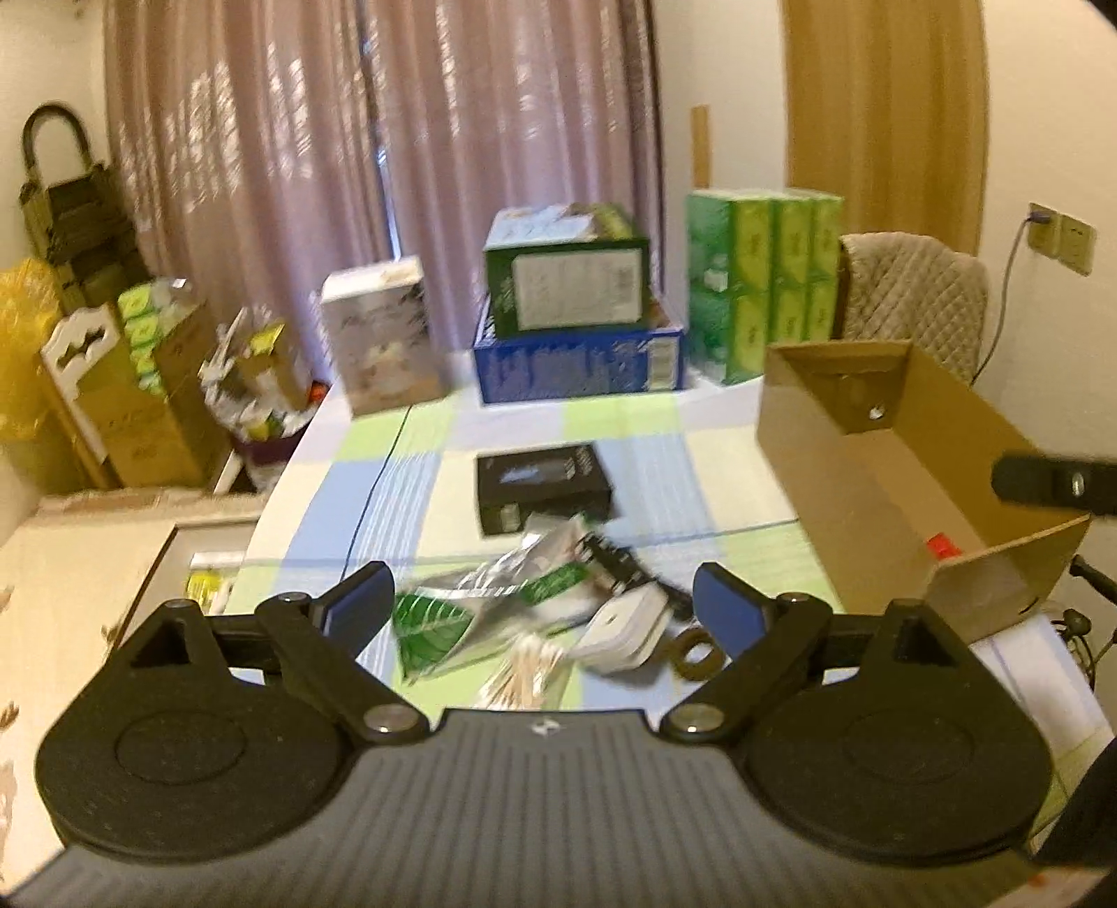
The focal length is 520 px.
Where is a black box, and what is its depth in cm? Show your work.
Pixel: (543, 489)
Edge pixels: (476, 497), (609, 480)
Size in pixels = √((609 - 476)² + (497 - 480)²) = 134 px
Physical size ≈ 12.7 cm
Depth = focal length × physical size / size in pixels = 520 × 12.7 / 134 = 49.3 cm
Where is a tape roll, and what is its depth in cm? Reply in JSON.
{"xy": [698, 653], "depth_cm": 37.3}
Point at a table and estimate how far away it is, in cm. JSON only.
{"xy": [698, 447], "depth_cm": 59.5}
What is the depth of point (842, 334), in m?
0.790
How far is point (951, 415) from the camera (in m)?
0.455
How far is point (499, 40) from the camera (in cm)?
119.8
